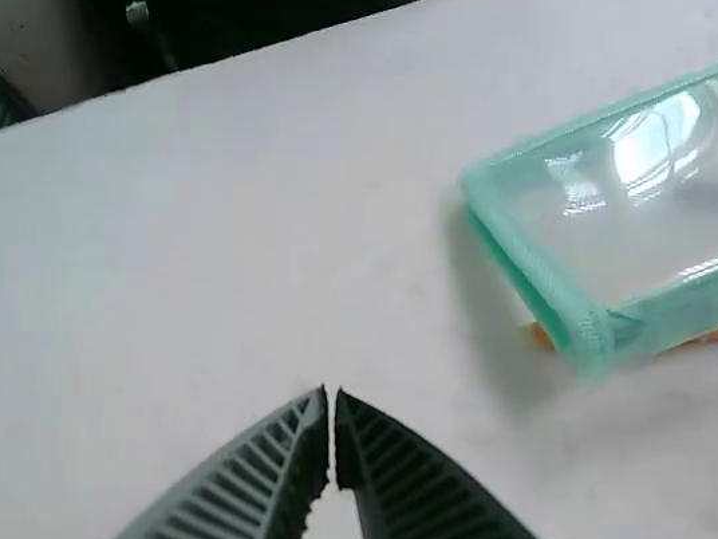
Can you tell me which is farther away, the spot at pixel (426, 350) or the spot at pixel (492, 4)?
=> I'd go with the spot at pixel (492, 4).
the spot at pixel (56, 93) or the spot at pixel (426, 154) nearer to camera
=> The spot at pixel (426, 154) is nearer the lens.
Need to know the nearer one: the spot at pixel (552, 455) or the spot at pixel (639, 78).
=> The spot at pixel (552, 455) is nearer.
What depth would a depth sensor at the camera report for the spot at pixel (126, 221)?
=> Roughly 13.2 inches from the viewpoint.
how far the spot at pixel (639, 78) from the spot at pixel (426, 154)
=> About 4.7 inches apart.
